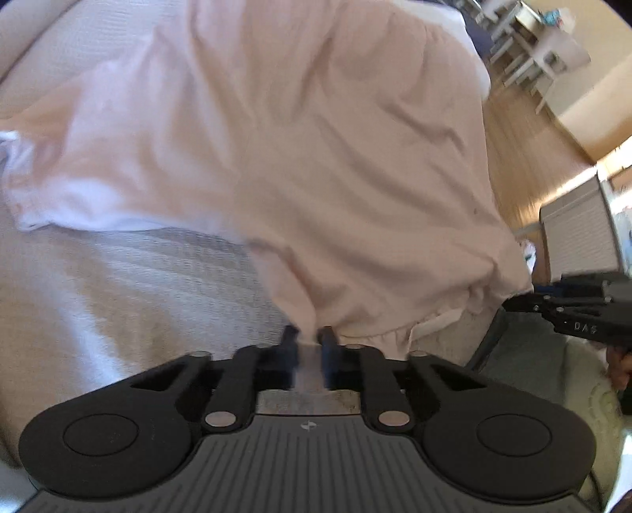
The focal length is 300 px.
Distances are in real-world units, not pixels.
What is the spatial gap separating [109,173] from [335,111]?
0.149 m

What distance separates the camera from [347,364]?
9.8 cm

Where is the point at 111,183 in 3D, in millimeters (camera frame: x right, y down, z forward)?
(-106, -46, 132)

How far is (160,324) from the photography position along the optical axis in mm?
136

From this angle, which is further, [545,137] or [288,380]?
[545,137]

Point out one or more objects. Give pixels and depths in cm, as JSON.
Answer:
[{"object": "cream sofa cover", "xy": [118, 296], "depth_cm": 13.5}, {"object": "peach garment", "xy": [336, 157], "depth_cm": 17.4}]

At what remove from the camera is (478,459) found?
0.142ft

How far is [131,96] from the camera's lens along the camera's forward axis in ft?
0.488

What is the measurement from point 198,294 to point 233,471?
0.110m

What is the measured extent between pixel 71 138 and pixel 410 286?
23.8 centimetres

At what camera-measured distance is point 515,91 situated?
177.1cm

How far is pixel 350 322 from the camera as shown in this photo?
0.155m

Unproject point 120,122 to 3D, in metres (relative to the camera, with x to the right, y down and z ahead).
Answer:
(-0.118, -0.092, 0.144)

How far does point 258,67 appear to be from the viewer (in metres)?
0.172

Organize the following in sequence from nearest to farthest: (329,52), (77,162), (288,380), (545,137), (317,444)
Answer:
(317,444)
(288,380)
(77,162)
(329,52)
(545,137)

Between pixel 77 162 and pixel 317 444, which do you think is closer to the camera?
pixel 317 444

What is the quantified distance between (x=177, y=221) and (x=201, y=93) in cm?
8.9

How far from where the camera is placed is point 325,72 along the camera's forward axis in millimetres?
188
